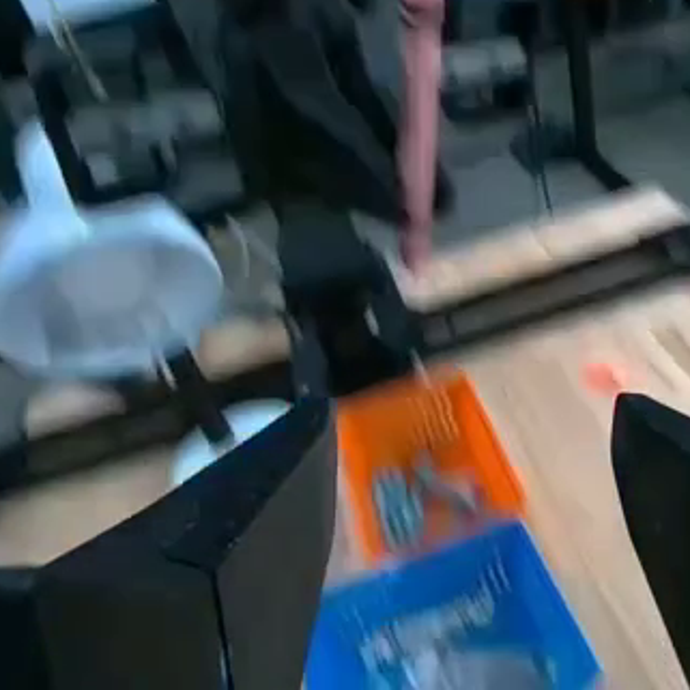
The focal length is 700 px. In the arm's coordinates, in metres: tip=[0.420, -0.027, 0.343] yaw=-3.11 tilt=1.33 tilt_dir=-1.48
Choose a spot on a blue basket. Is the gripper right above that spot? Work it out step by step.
Blue basket: pixel (471, 600)
Where the gripper would land: below the picture
Error right in the picture ≈ -0.047 m
Error up in the picture ≈ 0.183 m
Picture right, in the arm's axes = (cos(yaw), sin(yaw)) = (cos(-3.11), sin(-3.11)) = (-1.000, -0.032)
Picture up, in the arm's axes = (-sin(yaw), cos(yaw)) = (0.032, -1.000)
Move = error right · picture right + error up · picture up = -0.047 · (-1.000, -0.032) + 0.183 · (0.032, -1.000) = (0.053, -0.181) m
Target = tip + move = (0.420, -0.027) + (0.053, -0.181) = (0.473, -0.208) m
Distance to move = √(0.053² + (-0.181)²) = 0.189 m
Lined up (within 0.02 m)? 0.189 ≥ 0.02, so no
